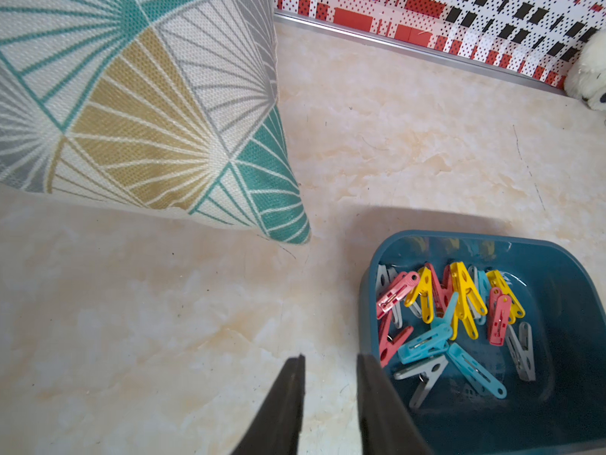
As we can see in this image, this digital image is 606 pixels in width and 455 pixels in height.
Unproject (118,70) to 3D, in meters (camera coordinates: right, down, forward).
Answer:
(-0.094, -0.076, 0.142)

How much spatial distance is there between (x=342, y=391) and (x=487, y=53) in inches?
23.96

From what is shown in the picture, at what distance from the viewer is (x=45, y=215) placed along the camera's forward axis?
26.0 cm

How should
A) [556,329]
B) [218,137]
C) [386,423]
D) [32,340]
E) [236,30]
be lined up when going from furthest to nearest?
[556,329]
[32,340]
[236,30]
[218,137]
[386,423]

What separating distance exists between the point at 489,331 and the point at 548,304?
3.39 inches

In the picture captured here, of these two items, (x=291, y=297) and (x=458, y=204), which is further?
(x=458, y=204)

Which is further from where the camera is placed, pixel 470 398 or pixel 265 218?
pixel 470 398

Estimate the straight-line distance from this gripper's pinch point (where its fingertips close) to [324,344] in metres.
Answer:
0.163

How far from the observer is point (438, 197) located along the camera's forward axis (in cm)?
32.3

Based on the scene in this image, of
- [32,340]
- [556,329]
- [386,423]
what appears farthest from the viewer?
[556,329]

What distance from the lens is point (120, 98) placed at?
144 millimetres

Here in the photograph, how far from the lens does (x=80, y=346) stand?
230 mm

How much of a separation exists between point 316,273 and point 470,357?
173 millimetres

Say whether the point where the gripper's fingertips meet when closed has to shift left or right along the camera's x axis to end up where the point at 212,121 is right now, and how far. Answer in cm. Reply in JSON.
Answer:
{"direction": "left", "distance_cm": 6.2}

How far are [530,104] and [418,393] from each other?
501mm

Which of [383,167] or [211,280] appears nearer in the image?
[211,280]

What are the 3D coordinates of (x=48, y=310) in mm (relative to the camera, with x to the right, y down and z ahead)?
(-209, 64, 236)

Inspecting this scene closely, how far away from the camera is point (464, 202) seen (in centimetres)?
32.5

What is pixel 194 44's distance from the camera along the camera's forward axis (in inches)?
6.17

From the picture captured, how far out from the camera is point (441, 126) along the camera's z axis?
366 mm

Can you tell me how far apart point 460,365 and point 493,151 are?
301 mm

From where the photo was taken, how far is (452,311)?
0.247 m

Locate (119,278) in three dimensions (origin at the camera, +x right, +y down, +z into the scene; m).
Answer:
(-0.163, 0.043, 0.250)

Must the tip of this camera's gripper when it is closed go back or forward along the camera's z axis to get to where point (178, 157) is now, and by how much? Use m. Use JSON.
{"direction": "forward", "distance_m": 0.060}

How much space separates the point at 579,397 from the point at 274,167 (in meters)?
0.359

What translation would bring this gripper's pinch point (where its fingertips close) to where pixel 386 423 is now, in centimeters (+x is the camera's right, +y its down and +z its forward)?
(1.0, -0.4, -3.4)

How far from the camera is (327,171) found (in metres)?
0.315
